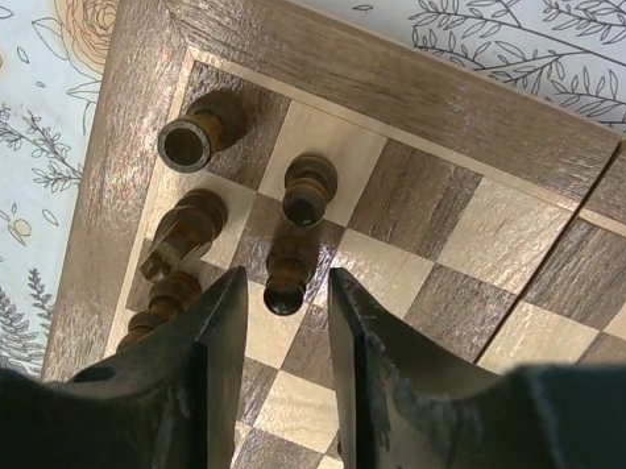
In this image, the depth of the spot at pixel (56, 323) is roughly 18.9 centimeters.
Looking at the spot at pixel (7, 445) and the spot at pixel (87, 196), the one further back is the spot at pixel (87, 196).
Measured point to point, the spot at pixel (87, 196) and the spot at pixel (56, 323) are 5.6 centimeters apart.
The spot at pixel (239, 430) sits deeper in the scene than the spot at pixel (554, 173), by 5.4 centimeters.
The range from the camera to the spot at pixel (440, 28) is 15.8 centimeters.
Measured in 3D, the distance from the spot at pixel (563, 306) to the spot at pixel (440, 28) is 9.5 centimeters.
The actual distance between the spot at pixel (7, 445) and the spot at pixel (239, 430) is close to 17.5 centimeters.
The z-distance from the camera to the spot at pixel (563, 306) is 16.5 centimeters.
